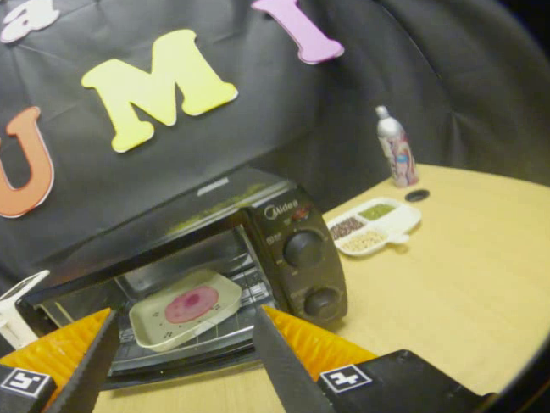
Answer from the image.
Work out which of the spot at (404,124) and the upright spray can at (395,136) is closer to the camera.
upright spray can at (395,136)
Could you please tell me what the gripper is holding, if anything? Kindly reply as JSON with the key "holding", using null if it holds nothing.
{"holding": null}
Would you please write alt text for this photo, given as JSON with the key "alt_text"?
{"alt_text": "A two-fingered gripper with orange pads faces an open black toaster oven with a tray inside, on a light wooden table with a divided dish and a bottle, in front of a black backdrop with colourful letters."}
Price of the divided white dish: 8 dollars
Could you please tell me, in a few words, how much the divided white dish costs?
8 dollars
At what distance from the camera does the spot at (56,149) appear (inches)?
20.5
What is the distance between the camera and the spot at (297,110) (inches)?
26.6
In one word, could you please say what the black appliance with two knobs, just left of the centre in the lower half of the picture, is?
Oven
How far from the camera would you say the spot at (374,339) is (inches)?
10.3
